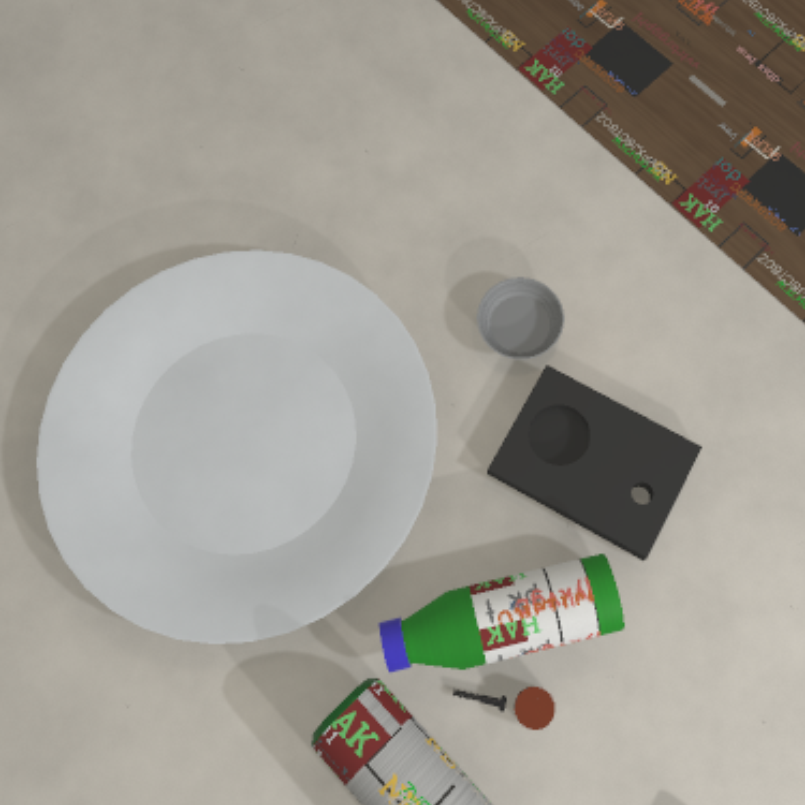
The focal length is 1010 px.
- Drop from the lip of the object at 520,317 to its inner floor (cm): 1.3 centimetres
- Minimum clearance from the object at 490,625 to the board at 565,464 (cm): 1.3 centimetres
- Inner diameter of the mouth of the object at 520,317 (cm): 5.7 centimetres
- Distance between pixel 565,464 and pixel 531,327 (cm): 9.9 centimetres
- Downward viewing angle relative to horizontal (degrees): 74 deg
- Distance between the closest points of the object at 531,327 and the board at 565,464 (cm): 0.7 centimetres
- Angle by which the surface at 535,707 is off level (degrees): 0 deg
